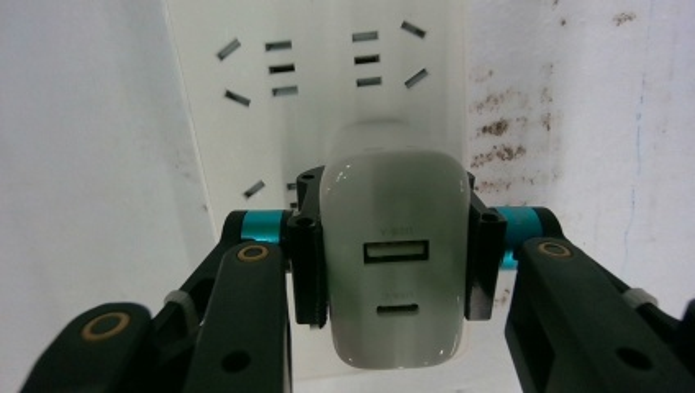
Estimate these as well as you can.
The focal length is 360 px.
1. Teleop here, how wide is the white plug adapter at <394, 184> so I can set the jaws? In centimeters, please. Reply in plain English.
The white plug adapter at <394, 184> has a width of 3.2 cm.
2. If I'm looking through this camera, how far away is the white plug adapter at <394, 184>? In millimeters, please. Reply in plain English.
From the viewpoint of this photo, the white plug adapter at <394, 184> is 78 mm away.
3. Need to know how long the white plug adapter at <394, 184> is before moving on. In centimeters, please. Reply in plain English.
End to end, the white plug adapter at <394, 184> spans about 6.9 cm.
